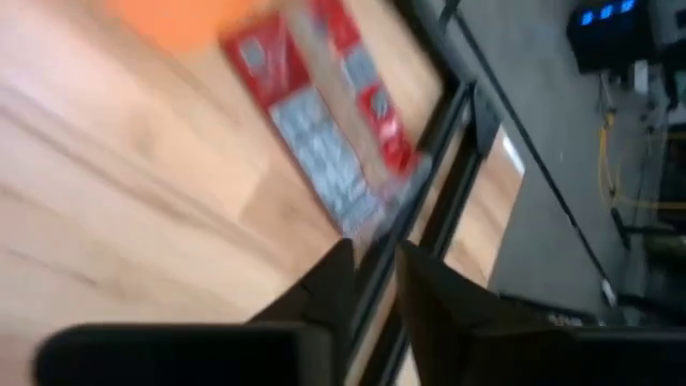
the spot at pixel (601, 165) depth estimate (m) ... 3.203
depth of the spot at pixel (92, 112) (m) ... 0.171
the spot at pixel (179, 232) depth estimate (m) ... 0.197
estimated depth of the spot at pixel (651, 83) (m) ... 3.807
